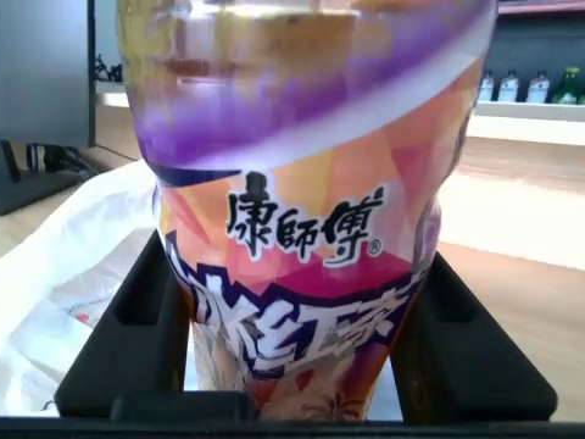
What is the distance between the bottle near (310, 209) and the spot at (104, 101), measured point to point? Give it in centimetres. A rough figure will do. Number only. 61
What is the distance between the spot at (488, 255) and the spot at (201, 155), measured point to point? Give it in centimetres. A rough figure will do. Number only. 51
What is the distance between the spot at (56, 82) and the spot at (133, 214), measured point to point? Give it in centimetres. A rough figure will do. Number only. 28
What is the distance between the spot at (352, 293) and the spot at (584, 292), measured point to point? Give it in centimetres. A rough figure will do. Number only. 47
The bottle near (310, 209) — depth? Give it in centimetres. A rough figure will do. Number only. 6
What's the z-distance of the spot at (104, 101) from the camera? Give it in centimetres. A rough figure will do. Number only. 58
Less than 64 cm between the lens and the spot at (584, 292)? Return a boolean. true
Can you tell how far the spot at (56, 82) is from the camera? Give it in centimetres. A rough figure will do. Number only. 57
